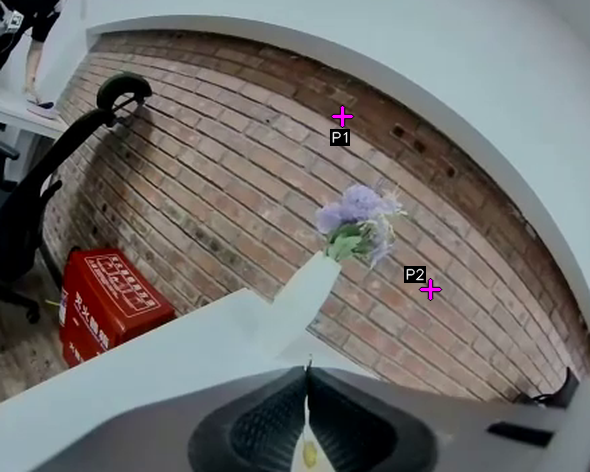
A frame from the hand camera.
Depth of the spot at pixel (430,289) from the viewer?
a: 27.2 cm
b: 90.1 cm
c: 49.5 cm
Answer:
c
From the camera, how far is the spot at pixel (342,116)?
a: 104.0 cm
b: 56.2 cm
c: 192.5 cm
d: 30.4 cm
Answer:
b
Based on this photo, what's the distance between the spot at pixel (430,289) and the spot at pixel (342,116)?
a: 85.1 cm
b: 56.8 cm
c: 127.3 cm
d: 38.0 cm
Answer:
b
